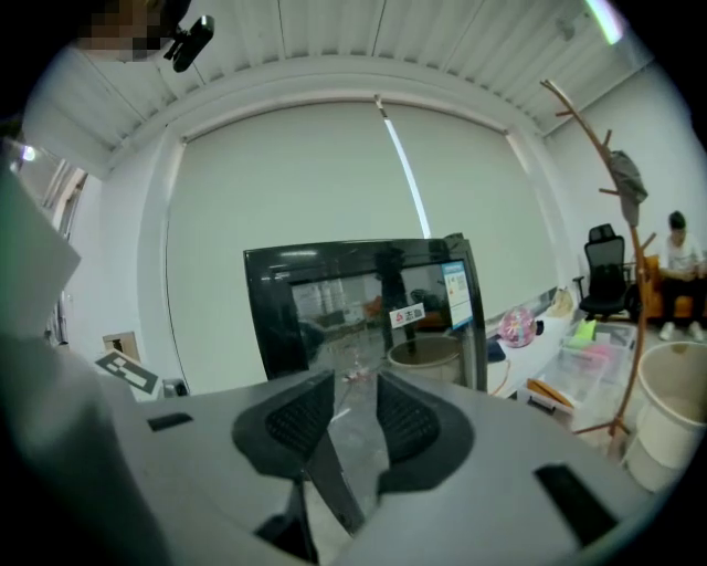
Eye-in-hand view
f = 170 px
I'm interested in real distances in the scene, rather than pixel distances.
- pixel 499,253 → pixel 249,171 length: 187.0 cm
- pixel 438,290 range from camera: 26.5 cm
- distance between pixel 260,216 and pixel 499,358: 171.2 cm
